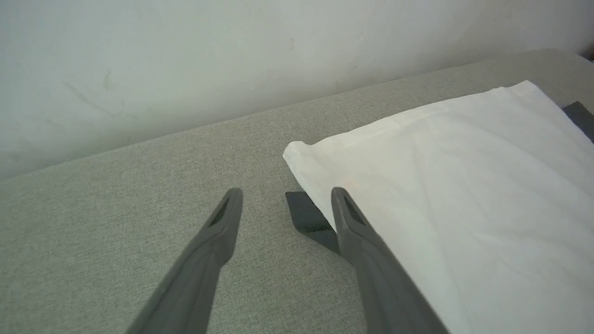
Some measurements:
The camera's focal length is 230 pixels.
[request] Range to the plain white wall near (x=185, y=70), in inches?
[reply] 11.6
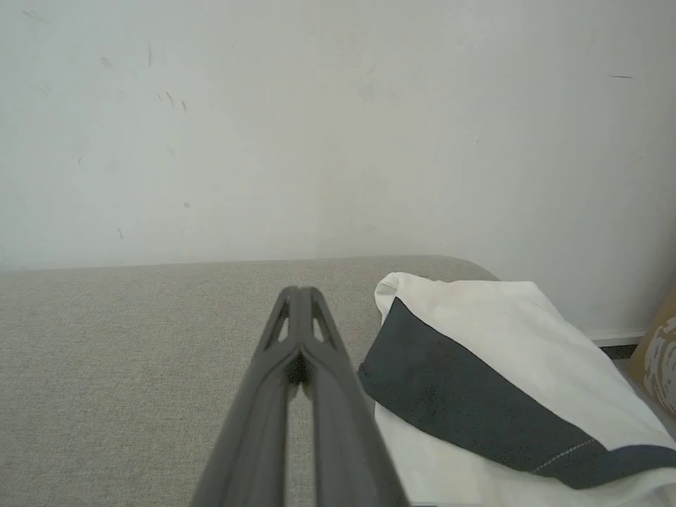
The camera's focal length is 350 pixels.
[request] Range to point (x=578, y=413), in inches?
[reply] 9.2
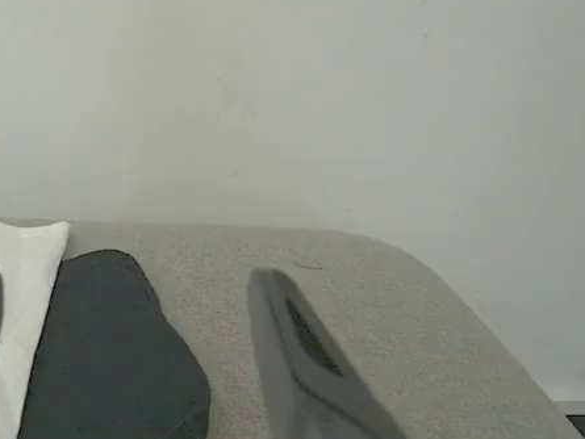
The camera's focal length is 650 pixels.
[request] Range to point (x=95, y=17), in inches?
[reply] 20.9
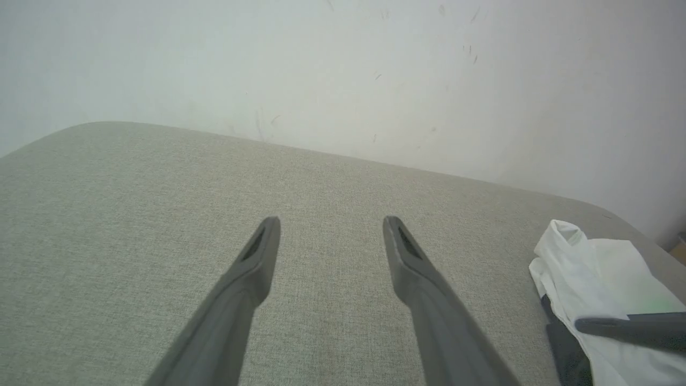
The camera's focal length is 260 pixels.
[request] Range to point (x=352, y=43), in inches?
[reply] 20.0
